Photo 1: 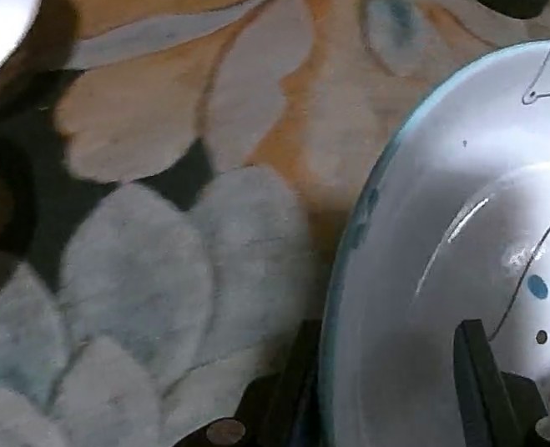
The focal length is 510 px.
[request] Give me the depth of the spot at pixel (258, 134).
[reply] about 28.5 centimetres
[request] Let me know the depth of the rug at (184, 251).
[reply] about 26.2 centimetres
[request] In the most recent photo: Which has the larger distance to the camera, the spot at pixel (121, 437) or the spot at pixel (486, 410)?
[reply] the spot at pixel (121, 437)
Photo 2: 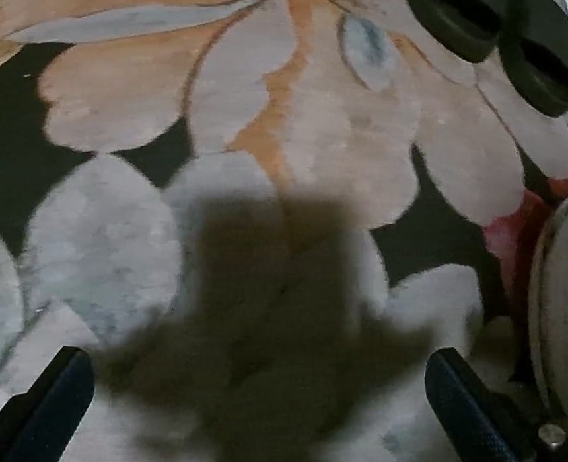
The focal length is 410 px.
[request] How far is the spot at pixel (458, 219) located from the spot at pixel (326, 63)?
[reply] about 13.4 centimetres
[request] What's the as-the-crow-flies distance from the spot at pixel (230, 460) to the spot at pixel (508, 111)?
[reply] about 32.9 centimetres
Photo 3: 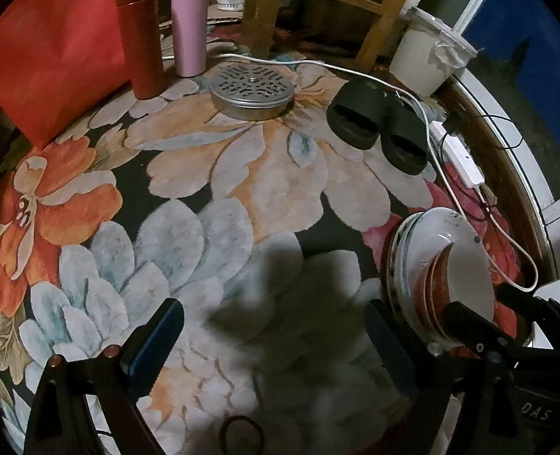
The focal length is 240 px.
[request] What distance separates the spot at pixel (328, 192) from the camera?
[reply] about 31.1 centimetres
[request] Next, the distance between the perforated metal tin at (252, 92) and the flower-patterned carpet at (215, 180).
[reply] about 15.5 centimetres
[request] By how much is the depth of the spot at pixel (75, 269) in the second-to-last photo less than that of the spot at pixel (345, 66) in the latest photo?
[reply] 30.9 centimetres
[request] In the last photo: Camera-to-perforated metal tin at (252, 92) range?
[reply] about 31.6 centimetres
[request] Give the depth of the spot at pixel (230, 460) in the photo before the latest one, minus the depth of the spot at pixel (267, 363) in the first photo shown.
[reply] -7.1 centimetres
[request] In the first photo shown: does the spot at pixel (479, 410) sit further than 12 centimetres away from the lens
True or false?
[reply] false
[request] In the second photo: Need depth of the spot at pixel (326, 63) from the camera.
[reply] about 25.5 centimetres
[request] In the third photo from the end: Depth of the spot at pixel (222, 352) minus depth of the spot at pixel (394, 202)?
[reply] about 12.9 centimetres
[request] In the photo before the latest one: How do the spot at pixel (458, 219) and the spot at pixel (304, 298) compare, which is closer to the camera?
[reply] the spot at pixel (304, 298)
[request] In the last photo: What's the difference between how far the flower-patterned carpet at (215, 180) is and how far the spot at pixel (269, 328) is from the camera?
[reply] about 5.6 centimetres
